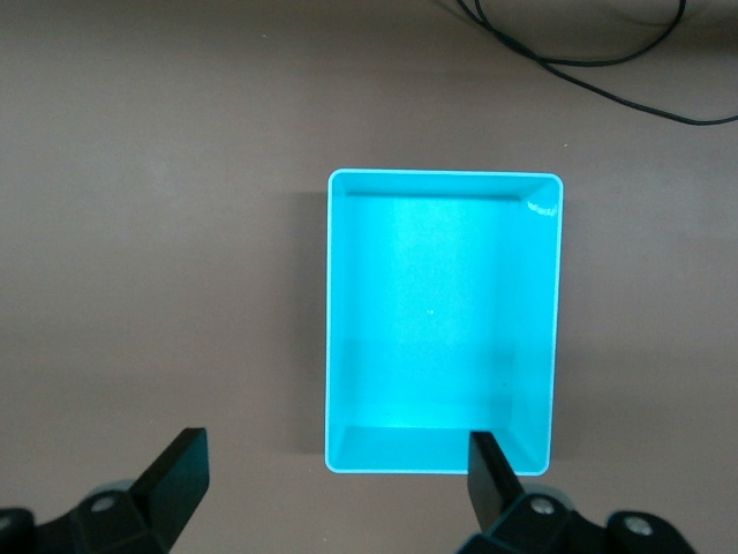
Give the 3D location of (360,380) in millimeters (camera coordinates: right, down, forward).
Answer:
(-15, 129, 567)

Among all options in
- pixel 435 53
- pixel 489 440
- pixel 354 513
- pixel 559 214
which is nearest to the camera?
pixel 489 440

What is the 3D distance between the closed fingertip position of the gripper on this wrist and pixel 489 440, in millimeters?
55

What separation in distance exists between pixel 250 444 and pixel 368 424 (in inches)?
6.09

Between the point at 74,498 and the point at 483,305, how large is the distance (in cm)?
58.8

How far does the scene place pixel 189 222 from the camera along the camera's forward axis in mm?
556

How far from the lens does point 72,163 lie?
0.551 m

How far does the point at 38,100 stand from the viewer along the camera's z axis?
54.6cm

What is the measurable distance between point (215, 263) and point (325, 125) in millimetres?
221

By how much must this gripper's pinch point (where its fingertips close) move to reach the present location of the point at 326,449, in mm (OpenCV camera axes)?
(-36, 117, 297)

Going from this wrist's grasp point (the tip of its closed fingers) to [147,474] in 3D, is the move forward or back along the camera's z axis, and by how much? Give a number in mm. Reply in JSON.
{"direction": "back", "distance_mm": 45}

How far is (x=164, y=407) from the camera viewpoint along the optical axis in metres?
0.571

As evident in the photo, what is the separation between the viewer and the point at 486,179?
0.460 meters

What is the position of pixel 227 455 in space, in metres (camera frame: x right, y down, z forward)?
(-0.187, 0.229, 0.575)

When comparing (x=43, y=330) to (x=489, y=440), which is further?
(x=43, y=330)

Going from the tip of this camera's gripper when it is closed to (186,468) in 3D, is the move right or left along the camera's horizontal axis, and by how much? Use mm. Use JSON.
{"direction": "left", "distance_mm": 45}

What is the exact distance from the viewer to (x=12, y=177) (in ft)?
1.812

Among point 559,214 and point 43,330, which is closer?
point 559,214

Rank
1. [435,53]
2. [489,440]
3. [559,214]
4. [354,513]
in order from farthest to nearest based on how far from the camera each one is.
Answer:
[354,513] > [435,53] > [559,214] > [489,440]

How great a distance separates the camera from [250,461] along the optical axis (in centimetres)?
57.6

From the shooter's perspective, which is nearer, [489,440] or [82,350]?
[489,440]

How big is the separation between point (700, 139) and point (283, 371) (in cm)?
59.8

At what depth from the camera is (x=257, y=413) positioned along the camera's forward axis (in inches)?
22.51

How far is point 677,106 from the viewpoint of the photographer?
54.7 cm

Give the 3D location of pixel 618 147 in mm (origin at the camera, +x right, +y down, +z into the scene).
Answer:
(307, -164, 550)

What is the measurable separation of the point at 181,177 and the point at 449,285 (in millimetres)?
359

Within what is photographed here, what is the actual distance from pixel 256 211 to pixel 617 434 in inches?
21.37
